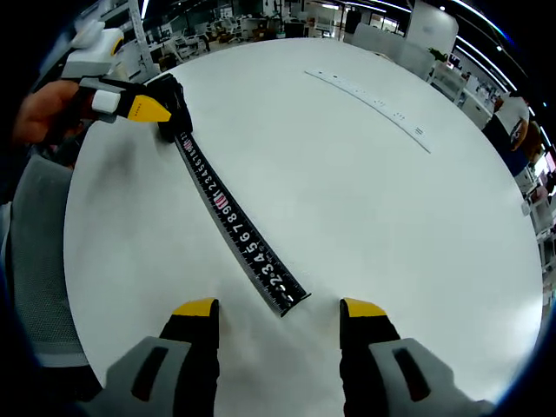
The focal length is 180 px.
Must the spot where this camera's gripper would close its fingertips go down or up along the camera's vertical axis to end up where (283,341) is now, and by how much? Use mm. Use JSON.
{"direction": "down", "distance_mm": 34}

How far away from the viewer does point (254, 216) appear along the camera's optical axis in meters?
0.160

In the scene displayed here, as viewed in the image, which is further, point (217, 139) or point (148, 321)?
point (217, 139)

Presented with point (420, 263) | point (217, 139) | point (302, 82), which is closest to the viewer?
point (420, 263)

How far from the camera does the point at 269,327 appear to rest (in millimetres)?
120

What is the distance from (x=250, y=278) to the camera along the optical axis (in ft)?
0.446

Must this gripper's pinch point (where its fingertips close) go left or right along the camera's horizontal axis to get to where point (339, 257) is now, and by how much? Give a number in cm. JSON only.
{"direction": "right", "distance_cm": 4.4}

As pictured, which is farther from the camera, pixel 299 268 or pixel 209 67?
pixel 209 67

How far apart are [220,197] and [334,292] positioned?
12.4 cm

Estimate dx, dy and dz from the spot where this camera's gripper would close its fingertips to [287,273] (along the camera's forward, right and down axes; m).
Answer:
(-0.003, 0.001, -0.021)

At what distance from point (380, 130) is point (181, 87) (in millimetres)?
281

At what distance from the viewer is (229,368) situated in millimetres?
102

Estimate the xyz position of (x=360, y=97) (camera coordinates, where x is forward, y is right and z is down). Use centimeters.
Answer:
(26.5, 14.7, -21.5)

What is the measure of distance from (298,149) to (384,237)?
0.422ft

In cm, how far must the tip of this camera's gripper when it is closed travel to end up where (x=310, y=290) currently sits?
2.0

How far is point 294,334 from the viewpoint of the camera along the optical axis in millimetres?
118

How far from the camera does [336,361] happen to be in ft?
0.348

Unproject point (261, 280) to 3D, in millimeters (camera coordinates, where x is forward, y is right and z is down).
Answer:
(122, -14, 46)

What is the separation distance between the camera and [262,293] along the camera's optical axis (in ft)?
0.431

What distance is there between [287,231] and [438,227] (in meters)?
0.177

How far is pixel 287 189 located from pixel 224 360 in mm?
161

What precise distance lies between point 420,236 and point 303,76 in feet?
1.147

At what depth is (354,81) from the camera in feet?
0.995

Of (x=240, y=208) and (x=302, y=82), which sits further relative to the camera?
(x=302, y=82)

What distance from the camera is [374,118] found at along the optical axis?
235 mm

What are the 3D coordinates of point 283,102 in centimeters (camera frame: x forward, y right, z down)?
(24.1, 0.4, -16.8)

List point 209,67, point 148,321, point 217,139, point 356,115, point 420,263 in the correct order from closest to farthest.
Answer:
point 148,321
point 420,263
point 217,139
point 356,115
point 209,67
